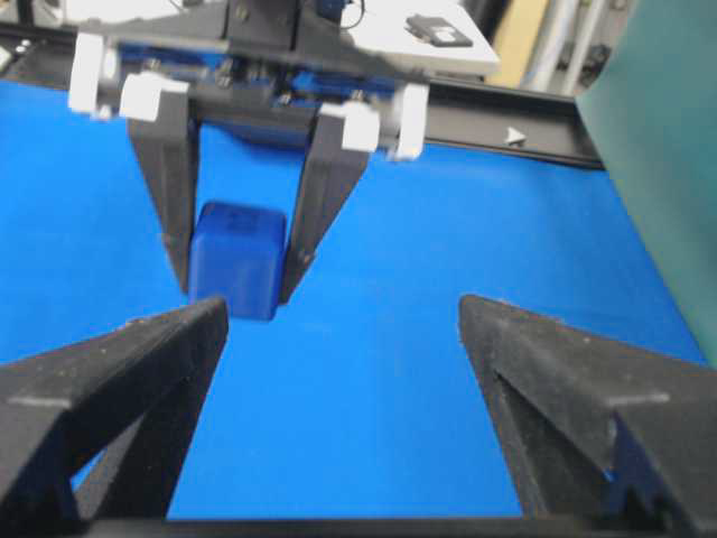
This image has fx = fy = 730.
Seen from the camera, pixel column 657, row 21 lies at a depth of 31.1 in.
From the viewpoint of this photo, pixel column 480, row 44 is 46.7 in away.
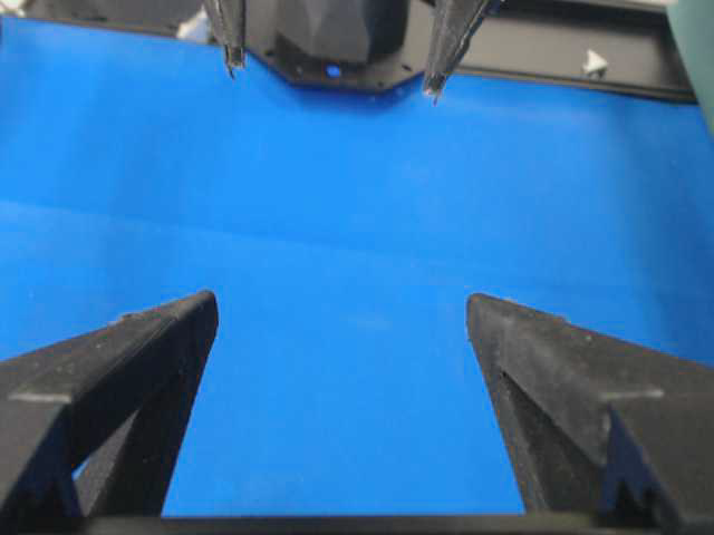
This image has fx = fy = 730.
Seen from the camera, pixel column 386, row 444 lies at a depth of 18.0 in.
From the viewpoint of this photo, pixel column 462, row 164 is 24.7 in away.
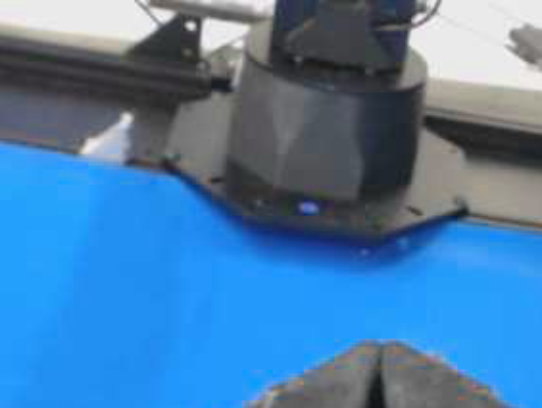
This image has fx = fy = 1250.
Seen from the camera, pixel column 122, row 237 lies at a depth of 29.4 in.
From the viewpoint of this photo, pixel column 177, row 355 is 25.8 in away.
